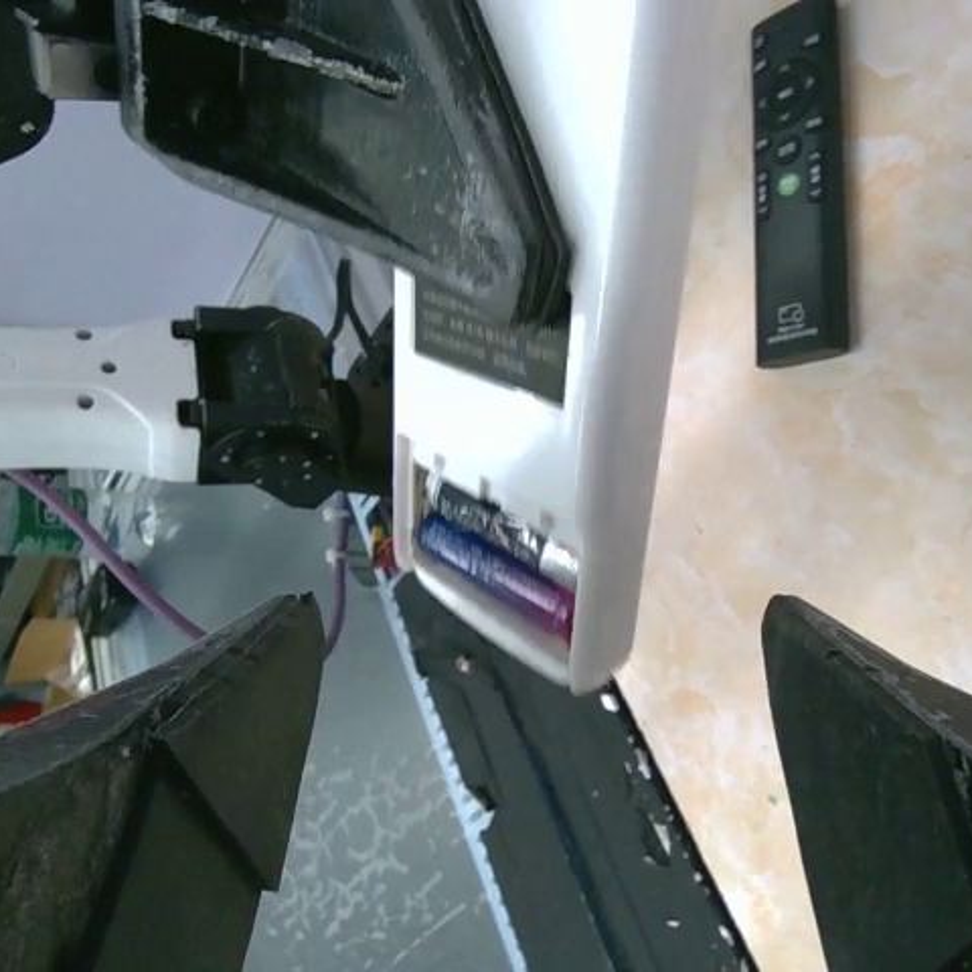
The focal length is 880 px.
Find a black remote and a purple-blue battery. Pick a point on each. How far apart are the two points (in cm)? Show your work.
Black remote: pixel (794, 39), depth ≈ 35.8 cm
Purple-blue battery: pixel (519, 588), depth ≈ 14.7 cm
Offset in the image plane ≈ 22.8 cm
Depth offset = 35.8 - 14.7 = 21.1 cm
Total distance = √(offset in the image plane² + depth offset²) = √(22.8² + 21.1²) = 31.1 cm
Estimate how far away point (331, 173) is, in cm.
13.6
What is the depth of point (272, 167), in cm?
14.4
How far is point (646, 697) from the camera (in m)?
0.392
